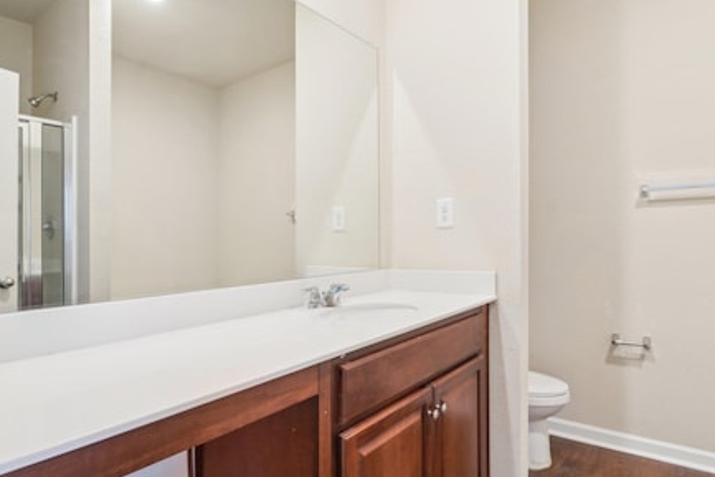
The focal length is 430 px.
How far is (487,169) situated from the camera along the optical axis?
164 cm

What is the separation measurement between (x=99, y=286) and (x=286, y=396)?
0.56 meters

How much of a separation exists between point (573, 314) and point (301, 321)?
5.29 ft

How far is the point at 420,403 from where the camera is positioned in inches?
46.6

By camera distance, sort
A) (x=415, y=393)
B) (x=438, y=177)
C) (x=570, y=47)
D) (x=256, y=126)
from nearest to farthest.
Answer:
1. (x=415, y=393)
2. (x=256, y=126)
3. (x=438, y=177)
4. (x=570, y=47)

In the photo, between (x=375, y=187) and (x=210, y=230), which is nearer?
(x=210, y=230)

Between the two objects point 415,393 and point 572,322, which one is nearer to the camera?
point 415,393

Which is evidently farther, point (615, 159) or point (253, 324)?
point (615, 159)

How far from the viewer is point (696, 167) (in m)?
1.86

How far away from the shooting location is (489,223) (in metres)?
1.64

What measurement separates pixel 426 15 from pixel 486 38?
33 centimetres

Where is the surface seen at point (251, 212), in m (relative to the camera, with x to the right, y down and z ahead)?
(-0.34, -0.09, 1.43)

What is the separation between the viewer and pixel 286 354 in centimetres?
89

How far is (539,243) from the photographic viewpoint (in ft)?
7.56

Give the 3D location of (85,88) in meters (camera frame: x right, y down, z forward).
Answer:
(-0.64, -0.36, 1.05)

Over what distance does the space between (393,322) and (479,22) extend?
1.25m

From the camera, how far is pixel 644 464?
190cm

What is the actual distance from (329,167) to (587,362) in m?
1.66

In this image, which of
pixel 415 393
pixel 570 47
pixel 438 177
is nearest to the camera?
pixel 415 393

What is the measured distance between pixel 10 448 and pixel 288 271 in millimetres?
1035

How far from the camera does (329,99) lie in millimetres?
1758

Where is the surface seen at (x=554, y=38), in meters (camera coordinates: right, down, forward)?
(1.08, -1.09, 2.25)

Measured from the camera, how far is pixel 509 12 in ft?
5.17
